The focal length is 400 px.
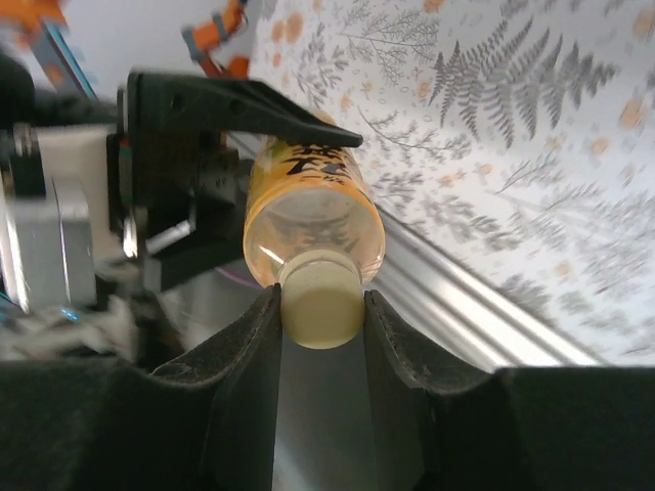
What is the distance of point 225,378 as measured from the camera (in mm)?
69

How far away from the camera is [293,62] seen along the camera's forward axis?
564mm

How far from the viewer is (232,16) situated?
2.173 feet

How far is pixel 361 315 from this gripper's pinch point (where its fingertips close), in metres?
0.017

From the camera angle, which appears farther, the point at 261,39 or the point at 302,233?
the point at 261,39

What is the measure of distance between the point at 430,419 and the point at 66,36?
0.688m

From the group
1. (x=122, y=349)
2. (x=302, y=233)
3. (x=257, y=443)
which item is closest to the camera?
(x=257, y=443)

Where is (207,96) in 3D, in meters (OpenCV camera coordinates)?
(-0.055, -0.066, 0.180)

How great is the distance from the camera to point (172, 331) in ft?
3.519

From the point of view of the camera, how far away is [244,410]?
0.081 meters

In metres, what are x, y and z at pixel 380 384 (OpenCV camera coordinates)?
(0.013, 0.037, 0.107)

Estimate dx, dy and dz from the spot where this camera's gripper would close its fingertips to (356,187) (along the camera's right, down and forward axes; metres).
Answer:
(0.013, -0.043, 0.023)

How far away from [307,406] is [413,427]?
1.938 ft

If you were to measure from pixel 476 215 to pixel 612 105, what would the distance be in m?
0.131

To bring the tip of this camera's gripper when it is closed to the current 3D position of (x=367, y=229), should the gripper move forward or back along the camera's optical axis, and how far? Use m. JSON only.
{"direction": "forward", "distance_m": 0.023}

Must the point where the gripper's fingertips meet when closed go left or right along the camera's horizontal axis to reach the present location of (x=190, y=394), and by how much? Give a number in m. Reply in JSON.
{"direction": "left", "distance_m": 0.016}

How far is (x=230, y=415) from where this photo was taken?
0.071m

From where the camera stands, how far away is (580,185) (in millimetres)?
303

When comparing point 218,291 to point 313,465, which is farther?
point 218,291

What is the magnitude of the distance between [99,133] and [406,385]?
171 mm

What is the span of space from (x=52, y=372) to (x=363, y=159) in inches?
18.12

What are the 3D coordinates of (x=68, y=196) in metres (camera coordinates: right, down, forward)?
(-0.090, -0.016, 0.138)

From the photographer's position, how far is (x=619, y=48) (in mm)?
278

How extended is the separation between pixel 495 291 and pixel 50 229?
338 mm

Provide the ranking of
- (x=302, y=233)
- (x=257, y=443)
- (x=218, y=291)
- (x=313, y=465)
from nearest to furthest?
(x=257, y=443), (x=302, y=233), (x=313, y=465), (x=218, y=291)

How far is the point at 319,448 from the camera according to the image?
0.596 meters

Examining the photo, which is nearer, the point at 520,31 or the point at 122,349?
the point at 520,31
